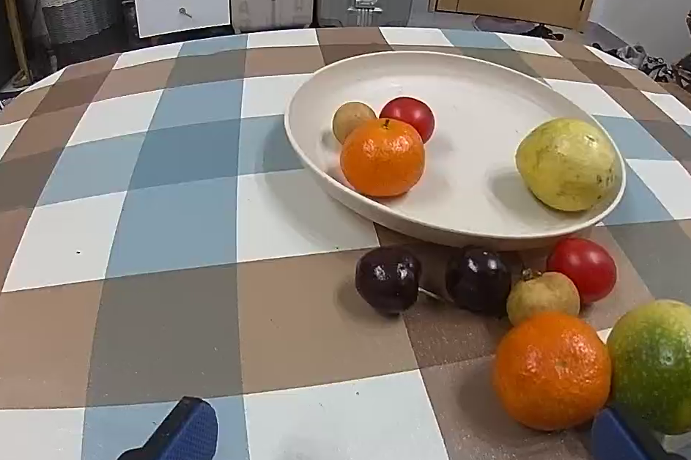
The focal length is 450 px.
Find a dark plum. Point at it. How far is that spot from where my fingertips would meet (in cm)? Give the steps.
Where the fingertips would meet: pixel (402, 390), depth: about 13.1 cm
Dark plum: pixel (388, 270), depth: about 21.6 cm
Forward = object depth - fingertip depth = 21.6 - 13.1 = 8.5 cm
Right of the fingertips: about -0.7 cm
Down from the fingertips: about -3.6 cm
Straight-line distance = sqrt(forward^2 + right^2 + down^2) = sqrt(8.5^2 + (-0.7)^2 + (-3.6)^2) = 9.3 cm
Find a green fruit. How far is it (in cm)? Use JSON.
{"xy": [686, 349], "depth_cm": 15.5}
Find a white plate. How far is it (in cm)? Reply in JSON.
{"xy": [470, 197], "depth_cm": 29.9}
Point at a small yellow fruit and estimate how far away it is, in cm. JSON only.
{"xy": [352, 115], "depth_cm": 29.7}
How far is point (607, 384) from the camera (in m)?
0.17
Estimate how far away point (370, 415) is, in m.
0.19
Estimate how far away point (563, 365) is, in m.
0.17
